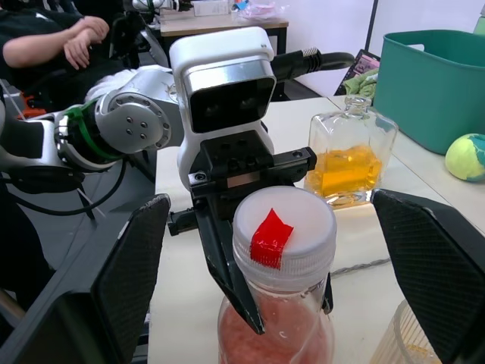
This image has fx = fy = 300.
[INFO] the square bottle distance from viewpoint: 14.3 in
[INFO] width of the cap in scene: 1.4 in
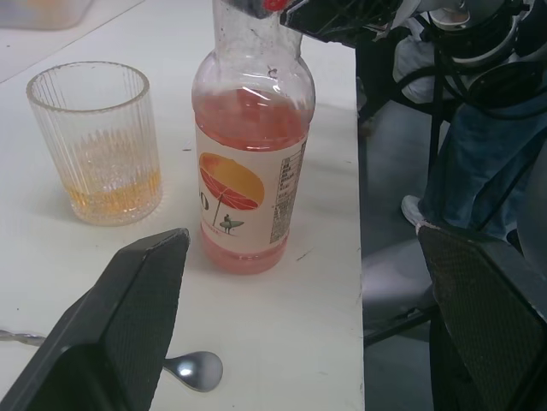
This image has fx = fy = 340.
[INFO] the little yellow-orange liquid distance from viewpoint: 8.4 in
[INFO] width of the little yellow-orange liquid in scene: 2.5 in
